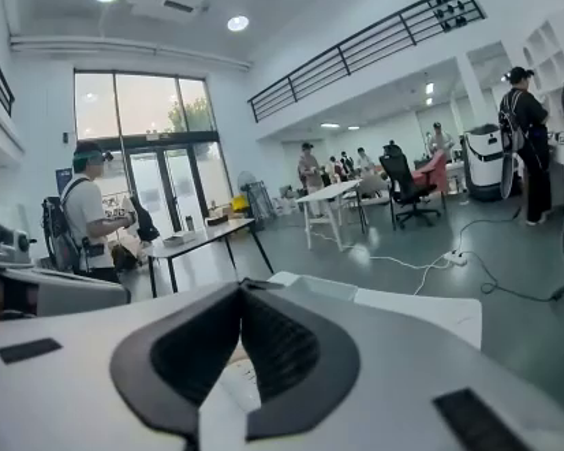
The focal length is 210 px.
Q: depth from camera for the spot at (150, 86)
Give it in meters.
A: approximately 3.60 metres
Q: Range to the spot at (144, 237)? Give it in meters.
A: approximately 3.21 metres
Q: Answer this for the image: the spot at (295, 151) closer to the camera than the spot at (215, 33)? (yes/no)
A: no
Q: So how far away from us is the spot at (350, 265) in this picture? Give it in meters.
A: approximately 2.40 metres
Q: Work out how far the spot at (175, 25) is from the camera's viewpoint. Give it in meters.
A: approximately 2.88 metres
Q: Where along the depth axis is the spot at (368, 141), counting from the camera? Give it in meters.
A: approximately 5.15 metres
